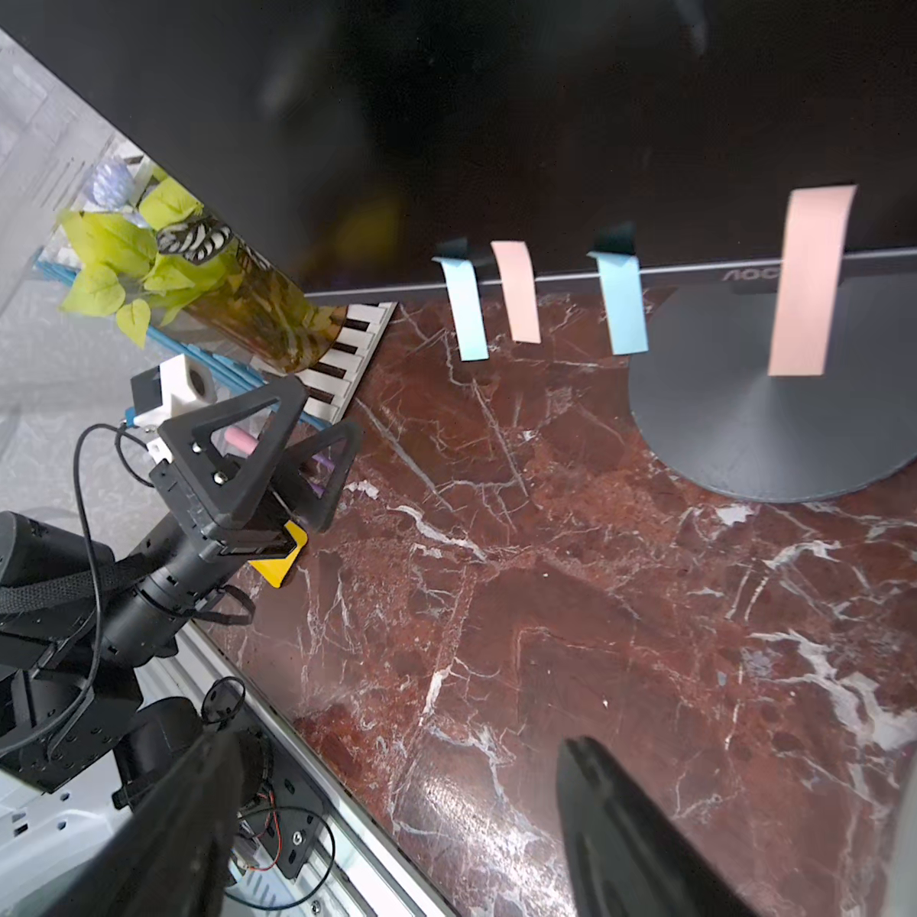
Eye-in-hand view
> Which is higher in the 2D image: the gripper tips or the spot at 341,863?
the gripper tips
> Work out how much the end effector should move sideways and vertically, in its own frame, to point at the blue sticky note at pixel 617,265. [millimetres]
right: 115 mm; up: 53 mm
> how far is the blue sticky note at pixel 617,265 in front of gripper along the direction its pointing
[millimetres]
223 mm
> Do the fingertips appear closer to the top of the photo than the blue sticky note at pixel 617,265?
no
